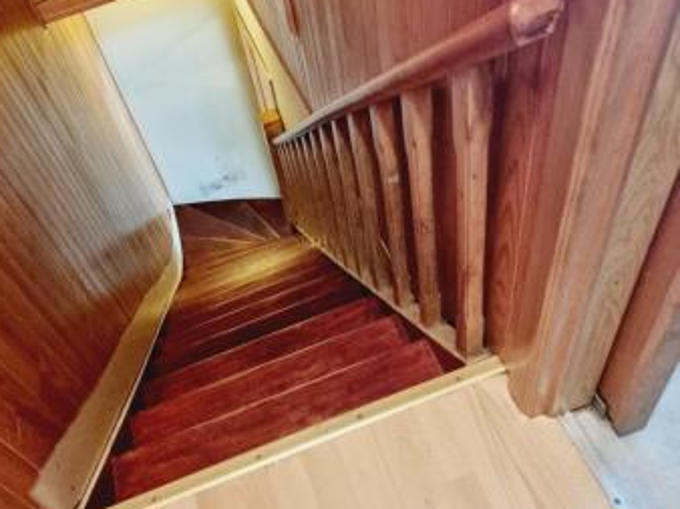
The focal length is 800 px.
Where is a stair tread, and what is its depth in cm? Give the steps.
Pixel: (270, 417)
Endpoints: (117, 481), (431, 357)
Size in pixels = √((431 − 117)² + (481 − 357)²) = 338 px
True size ≈ 67.8 cm
Depth = focal length × true size / size in pixels = 800 × 67.8 / 338 = 160.5 cm
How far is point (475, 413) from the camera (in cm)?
143.4
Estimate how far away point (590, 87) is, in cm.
91.2
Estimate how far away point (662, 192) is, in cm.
100.2
